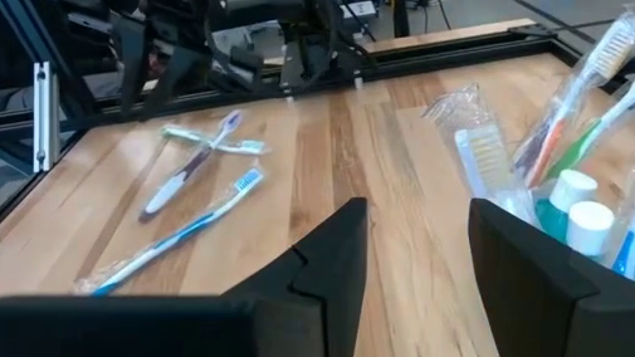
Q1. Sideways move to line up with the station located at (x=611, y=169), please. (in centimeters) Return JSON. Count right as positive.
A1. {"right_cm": 21.7}

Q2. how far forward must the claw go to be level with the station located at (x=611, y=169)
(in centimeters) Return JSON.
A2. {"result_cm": 27.0}

